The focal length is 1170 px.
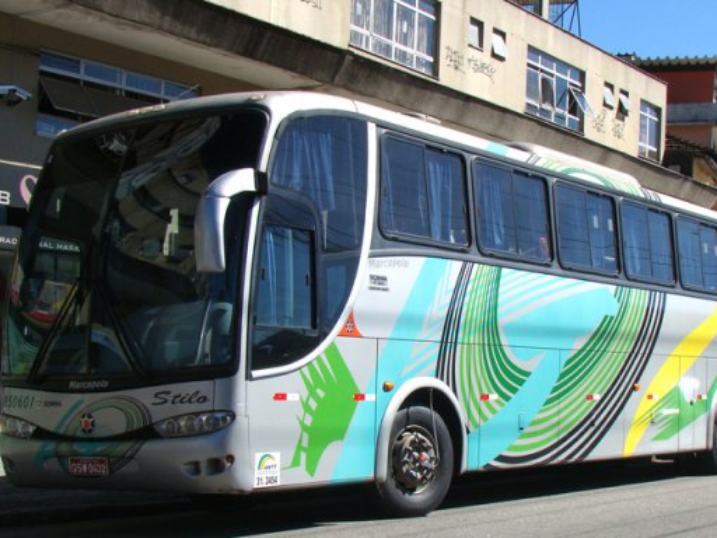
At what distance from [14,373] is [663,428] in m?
8.21

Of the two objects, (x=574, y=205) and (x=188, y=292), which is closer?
(x=188, y=292)

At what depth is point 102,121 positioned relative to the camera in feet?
32.1

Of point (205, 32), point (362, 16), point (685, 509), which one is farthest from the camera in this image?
point (362, 16)

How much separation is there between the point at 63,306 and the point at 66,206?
0.92m

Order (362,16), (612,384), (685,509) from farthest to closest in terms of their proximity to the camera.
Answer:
1. (362,16)
2. (612,384)
3. (685,509)

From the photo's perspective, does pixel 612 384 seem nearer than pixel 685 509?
No

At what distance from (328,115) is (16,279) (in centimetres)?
290

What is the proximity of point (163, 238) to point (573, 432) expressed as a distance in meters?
5.62

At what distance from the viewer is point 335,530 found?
9318 millimetres

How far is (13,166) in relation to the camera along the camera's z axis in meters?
16.9

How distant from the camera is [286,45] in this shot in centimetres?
1911

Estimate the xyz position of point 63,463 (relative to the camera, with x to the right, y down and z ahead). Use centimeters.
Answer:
(-222, 146, 884)

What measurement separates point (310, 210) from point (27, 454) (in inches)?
114

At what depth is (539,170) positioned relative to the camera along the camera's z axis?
40.1ft

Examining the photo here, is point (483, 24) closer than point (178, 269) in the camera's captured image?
No

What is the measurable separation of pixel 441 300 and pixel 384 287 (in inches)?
34.5

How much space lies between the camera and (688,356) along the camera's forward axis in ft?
48.5

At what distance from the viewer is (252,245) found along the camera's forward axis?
856 cm

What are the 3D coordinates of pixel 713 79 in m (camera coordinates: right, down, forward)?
(15.30, -8.18, 49.92)

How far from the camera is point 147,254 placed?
882cm

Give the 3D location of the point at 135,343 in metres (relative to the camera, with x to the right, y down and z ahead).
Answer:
(-1.65, 0.55, 8.62)

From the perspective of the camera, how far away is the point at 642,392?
13.8 m
